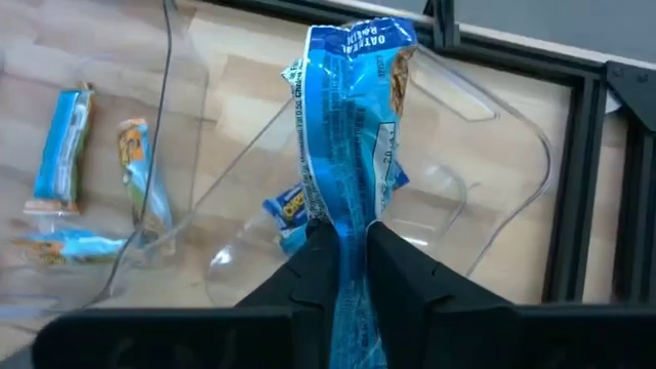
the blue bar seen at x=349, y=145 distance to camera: 10.1 cm.
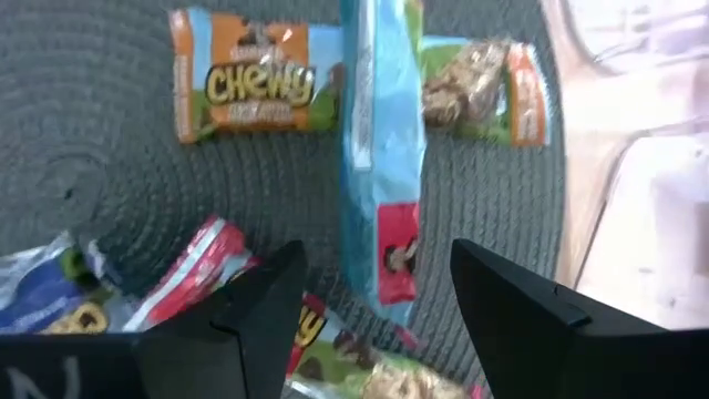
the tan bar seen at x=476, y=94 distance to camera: 12.5 cm.
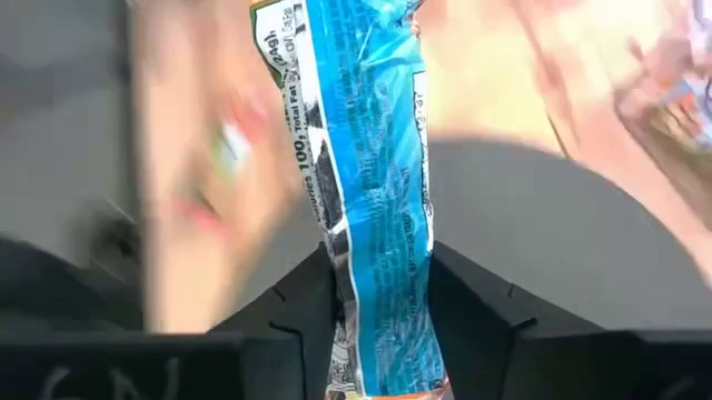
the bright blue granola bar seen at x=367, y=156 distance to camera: 8.0 cm.
